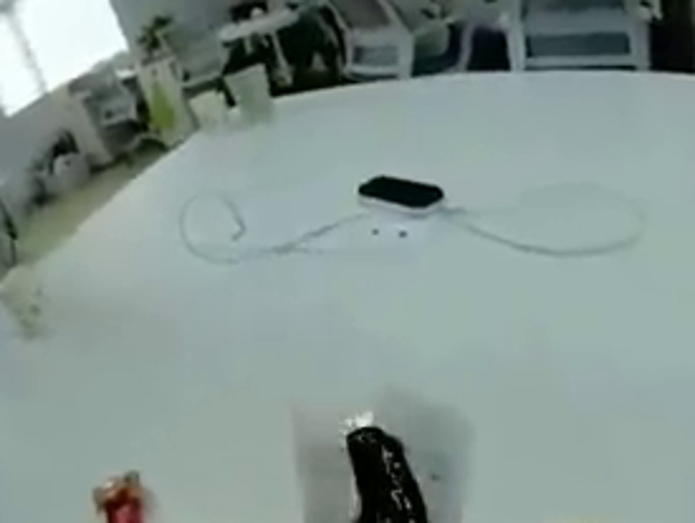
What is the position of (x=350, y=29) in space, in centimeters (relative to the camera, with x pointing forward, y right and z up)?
(217.9, -0.5, 101.8)

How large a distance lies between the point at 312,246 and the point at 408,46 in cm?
170.7

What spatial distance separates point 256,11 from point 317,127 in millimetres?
3897

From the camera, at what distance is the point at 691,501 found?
0.237 metres

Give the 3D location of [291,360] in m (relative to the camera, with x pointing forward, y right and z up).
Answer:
(0.448, -0.048, -0.083)

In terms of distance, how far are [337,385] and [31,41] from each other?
532.8 cm

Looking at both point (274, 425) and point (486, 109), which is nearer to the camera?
point (274, 425)

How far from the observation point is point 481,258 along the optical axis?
0.489 meters

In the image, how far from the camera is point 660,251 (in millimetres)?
424

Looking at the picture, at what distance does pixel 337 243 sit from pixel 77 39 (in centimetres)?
528.6

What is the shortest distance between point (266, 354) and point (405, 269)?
0.154 meters

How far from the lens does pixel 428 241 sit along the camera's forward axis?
1.767ft

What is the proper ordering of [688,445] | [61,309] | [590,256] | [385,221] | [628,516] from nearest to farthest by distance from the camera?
1. [628,516]
2. [688,445]
3. [590,256]
4. [385,221]
5. [61,309]

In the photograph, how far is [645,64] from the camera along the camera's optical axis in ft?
5.224

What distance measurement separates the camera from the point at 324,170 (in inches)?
30.37

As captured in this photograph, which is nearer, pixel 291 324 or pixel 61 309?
pixel 291 324

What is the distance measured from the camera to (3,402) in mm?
543

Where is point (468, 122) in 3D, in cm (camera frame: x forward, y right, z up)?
(78.6, 18.1, 21.6)

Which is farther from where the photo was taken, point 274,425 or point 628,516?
point 274,425

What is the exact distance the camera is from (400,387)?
0.385 metres

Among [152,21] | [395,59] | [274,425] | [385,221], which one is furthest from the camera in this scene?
[152,21]

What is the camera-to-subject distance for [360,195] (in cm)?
64.9

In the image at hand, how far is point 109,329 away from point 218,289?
14.9 cm
